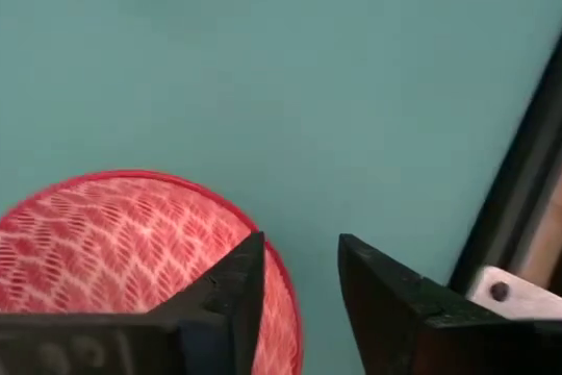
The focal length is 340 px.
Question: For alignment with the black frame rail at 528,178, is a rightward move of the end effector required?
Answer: yes

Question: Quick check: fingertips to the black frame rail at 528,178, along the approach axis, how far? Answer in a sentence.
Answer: Along the gripper's pointing direction, the black frame rail at 528,178 lies ahead of the fingertips by 8.4 centimetres.

